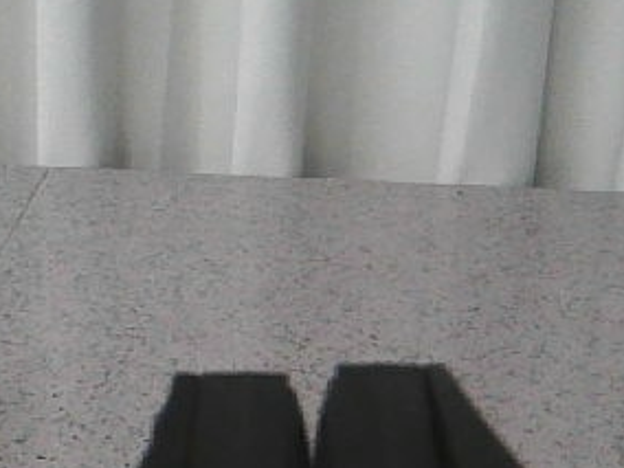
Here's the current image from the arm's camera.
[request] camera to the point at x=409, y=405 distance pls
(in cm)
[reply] 10.4 centimetres
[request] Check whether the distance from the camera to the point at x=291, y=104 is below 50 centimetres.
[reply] no
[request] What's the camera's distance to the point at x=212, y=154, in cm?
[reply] 73.6 centimetres
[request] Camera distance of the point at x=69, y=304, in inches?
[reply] 21.5 inches
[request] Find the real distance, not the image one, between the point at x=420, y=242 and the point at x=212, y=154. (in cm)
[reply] 17.5 centimetres
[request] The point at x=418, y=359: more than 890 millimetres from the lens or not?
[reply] no
